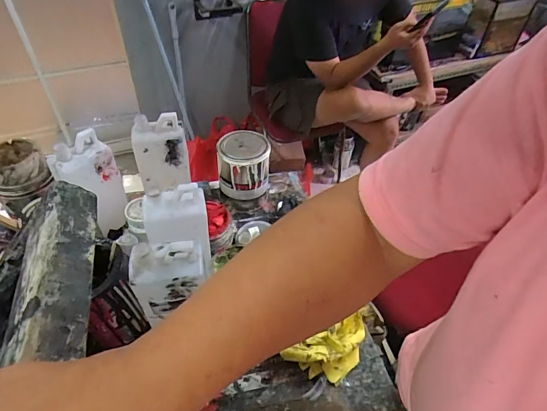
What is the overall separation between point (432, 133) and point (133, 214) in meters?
0.535

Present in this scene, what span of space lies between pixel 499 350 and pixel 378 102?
1503 mm

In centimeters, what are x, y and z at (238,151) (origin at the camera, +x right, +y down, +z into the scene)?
(-7.2, -10.8, 75.8)

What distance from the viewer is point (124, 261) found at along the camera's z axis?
1.812 feet

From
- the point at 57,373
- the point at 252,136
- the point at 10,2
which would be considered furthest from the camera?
the point at 10,2

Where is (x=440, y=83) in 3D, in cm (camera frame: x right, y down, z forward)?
(88.6, -65.1, 208.2)

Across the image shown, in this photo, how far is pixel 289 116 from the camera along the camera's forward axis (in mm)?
1749

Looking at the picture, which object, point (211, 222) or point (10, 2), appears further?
point (10, 2)

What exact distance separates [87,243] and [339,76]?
55.04 inches

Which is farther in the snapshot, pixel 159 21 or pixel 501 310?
pixel 159 21

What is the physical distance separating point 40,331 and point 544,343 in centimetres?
29.6

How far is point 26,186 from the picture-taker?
0.621m

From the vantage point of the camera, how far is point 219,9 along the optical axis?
72.17 inches

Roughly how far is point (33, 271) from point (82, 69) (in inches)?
83.61

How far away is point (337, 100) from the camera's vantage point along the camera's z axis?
1523 mm

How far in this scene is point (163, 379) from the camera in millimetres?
184

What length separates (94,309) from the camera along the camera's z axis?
1.677 feet

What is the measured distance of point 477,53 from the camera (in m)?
2.138

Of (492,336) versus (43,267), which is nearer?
(43,267)

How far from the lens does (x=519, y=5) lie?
2053 millimetres

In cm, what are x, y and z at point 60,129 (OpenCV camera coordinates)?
(-128.9, -45.7, 218.6)

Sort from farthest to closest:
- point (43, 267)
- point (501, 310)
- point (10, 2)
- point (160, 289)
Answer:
point (10, 2) → point (160, 289) → point (501, 310) → point (43, 267)

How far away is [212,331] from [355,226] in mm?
137
